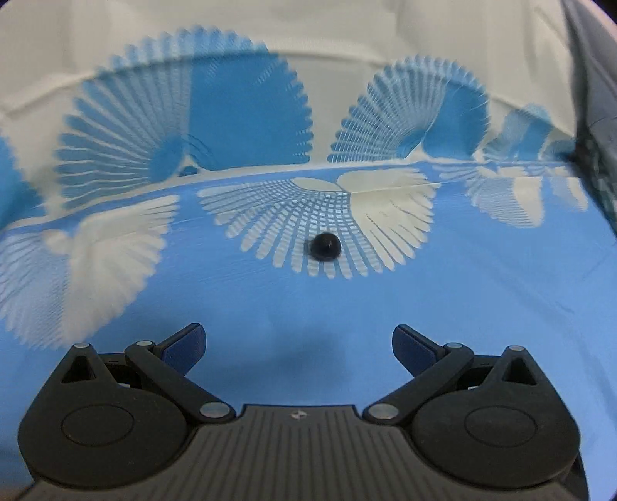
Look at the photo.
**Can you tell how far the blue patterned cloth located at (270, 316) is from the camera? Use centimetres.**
22.0

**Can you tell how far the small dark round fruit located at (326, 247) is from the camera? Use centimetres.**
24.5

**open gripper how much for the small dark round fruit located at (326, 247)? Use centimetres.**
2.7

